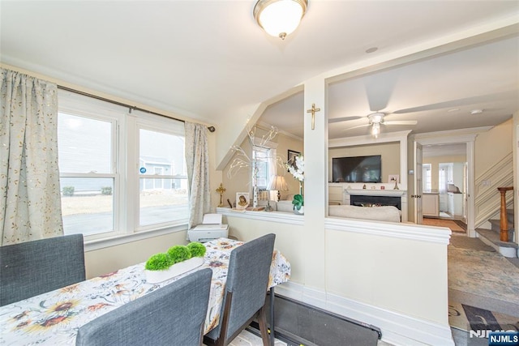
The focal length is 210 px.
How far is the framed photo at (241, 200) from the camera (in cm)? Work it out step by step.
Edges: (242, 192), (242, 209)
Real size: about 25.2 cm
Size in pixels = 209 - 192 = 17 px
Distance from the camera = focal length * real size / size in pixels = 210 * 25.2 / 17 = 311.3 cm
